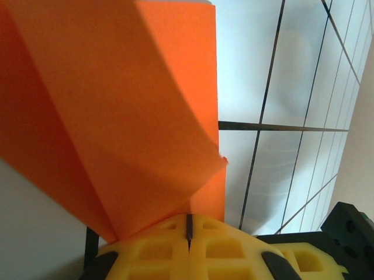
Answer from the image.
1. Between the paper at (135,117) and the point at (154,153), how far is it? [cm]
1.4
2. Now find how far the point at (112,234) is from the point at (187,115). [cm]
4.5
3. Which is the far one, the point at (112,234) or the point at (346,200)?
point at (346,200)
4. Please identify which of the point at (292,173) and the paper at (135,117) is nearest the camera.
paper at (135,117)
5. Please give distance of the point at (371,184) from the point at (292,173). [cm]
47.9
6. What distance is the point at (257,143) from the camera at? [cm]
13.8
